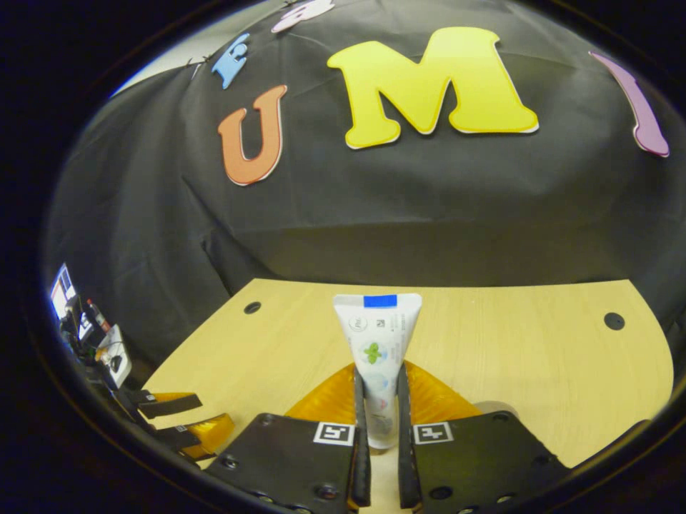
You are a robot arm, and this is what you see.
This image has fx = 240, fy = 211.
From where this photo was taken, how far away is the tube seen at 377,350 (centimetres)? 11.8
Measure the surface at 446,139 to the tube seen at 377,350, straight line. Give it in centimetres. 37.8
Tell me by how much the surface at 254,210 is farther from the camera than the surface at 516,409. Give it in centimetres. 43.9
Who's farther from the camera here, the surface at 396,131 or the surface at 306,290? surface at 306,290
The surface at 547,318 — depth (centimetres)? 27.6
